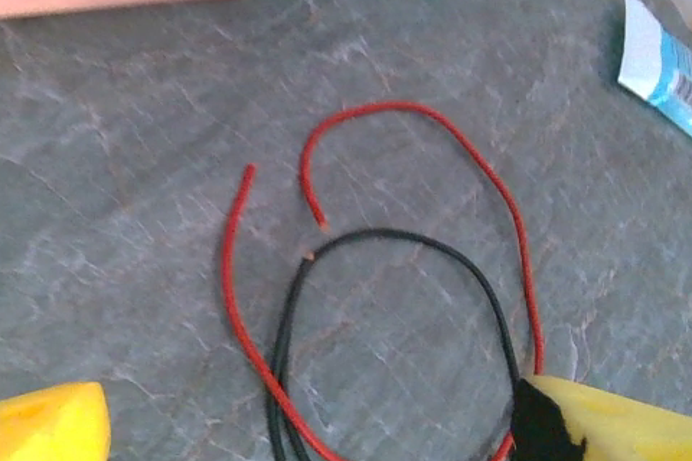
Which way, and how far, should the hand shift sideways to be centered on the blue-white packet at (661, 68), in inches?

9.2 in right to line up with the blue-white packet at (661, 68).

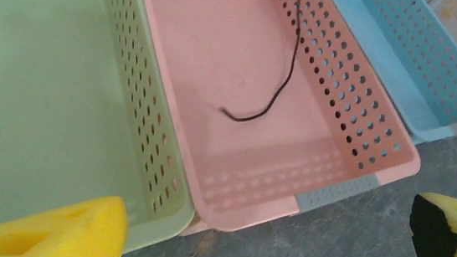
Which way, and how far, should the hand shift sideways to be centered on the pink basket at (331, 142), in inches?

2.7 in right to line up with the pink basket at (331, 142).

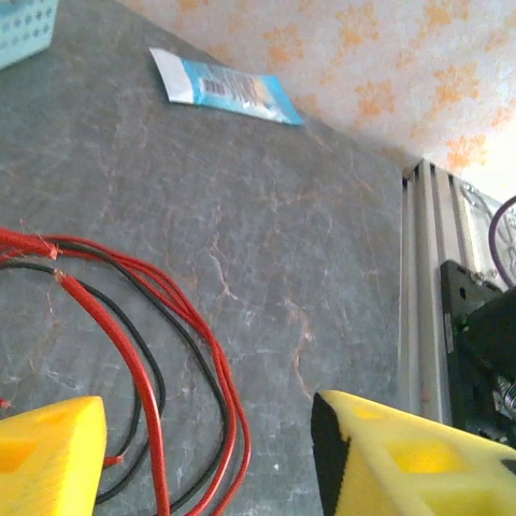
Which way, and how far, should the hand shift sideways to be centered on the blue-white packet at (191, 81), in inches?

0.7 in left to line up with the blue-white packet at (191, 81).

